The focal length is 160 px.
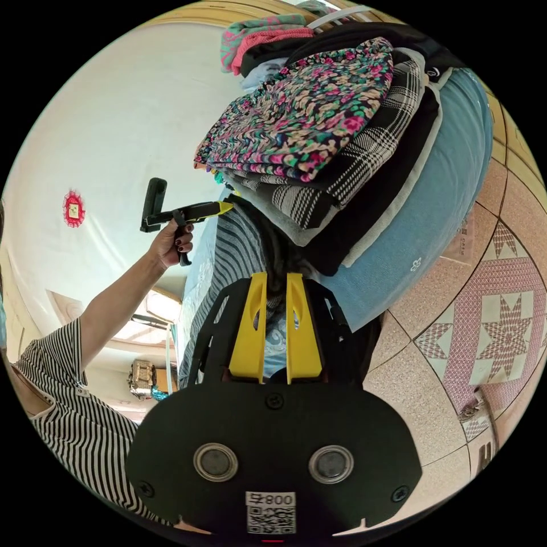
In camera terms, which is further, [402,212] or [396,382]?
[396,382]

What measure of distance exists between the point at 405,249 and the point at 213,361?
0.826ft

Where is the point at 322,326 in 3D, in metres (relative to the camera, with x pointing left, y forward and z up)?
(-0.024, 0.077, -0.025)

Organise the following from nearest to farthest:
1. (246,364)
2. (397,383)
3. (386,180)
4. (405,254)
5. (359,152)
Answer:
(246,364) < (359,152) < (386,180) < (405,254) < (397,383)

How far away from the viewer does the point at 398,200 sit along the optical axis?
0.14m

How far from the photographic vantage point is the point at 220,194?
3.379ft

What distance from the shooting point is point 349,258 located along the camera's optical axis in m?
0.17

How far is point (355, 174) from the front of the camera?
0.283 ft

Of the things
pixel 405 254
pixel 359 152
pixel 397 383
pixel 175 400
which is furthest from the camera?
pixel 397 383

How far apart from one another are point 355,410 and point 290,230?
0.12 meters

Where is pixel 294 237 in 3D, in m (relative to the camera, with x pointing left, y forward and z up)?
(-0.016, 0.128, 0.033)

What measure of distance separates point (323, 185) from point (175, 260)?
0.32 m

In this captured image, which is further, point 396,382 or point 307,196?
point 396,382

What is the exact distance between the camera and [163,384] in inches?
71.61

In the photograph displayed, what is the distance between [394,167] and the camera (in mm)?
124

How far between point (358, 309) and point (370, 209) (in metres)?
0.15

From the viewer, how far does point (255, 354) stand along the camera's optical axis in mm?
65

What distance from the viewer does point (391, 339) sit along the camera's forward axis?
0.57 meters

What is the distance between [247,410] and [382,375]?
32.69 inches

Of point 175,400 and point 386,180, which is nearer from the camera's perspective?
point 175,400

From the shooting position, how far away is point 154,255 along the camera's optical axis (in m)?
0.27

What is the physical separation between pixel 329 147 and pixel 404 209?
0.485ft

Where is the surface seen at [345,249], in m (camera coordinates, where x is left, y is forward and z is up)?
(-0.076, 0.164, 0.031)
